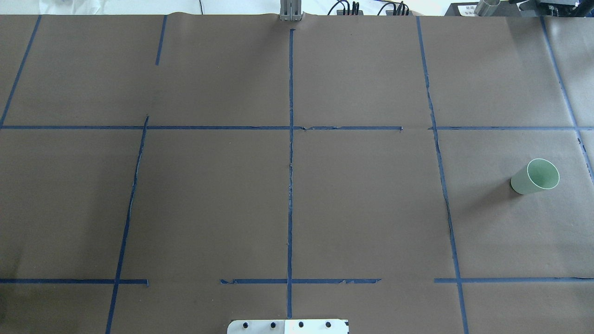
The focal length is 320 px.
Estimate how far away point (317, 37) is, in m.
1.016
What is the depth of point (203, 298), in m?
0.739
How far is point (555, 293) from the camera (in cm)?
75.8
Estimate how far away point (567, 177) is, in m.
0.856
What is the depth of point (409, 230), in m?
0.801
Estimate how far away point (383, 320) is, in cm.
73.1
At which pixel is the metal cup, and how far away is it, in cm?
(486, 8), 106.8 cm
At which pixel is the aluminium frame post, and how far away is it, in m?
(290, 10), 0.989 m
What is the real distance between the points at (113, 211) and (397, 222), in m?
0.716
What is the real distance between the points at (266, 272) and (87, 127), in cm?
63.8
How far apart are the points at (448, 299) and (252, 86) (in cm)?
75.6
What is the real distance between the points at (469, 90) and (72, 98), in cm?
115.6
